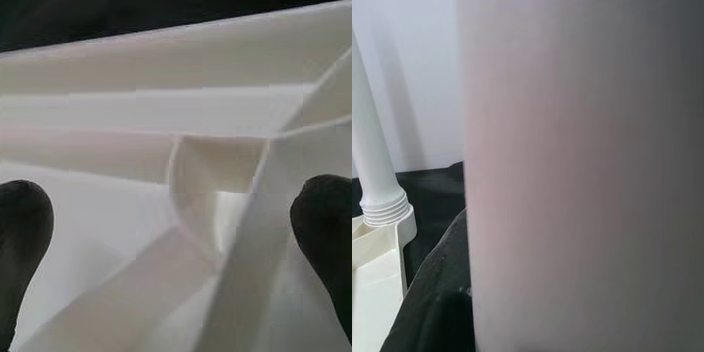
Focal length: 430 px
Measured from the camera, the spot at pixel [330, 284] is 90 millimetres away.
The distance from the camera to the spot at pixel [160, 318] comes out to 128 millimetres.
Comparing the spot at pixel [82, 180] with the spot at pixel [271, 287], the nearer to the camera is the spot at pixel [271, 287].
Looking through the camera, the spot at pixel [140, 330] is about 128 millimetres away.
